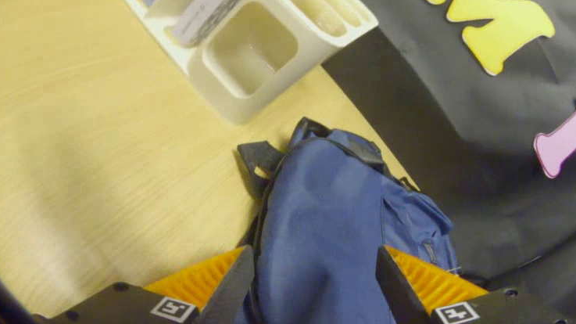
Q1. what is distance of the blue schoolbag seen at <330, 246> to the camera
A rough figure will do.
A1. 196 millimetres

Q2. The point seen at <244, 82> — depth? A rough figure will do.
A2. 223 millimetres

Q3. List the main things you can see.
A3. blue backpack, white plastic organizer, wooden surface, black sheet, yellow and pink cutouts, gripper fingers

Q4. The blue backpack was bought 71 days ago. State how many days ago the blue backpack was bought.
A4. The blue backpack was bought 71 days ago.

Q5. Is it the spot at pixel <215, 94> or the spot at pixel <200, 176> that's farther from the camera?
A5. The spot at pixel <215, 94>

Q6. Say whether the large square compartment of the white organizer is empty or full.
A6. empty

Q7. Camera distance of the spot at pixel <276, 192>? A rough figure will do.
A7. 209 millimetres

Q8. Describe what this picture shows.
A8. A gripper with orange-lined fingers is positioned around a blue backpack on a light wooden surface, near a white plastic organizer and a black sheet with colourful cutouts.

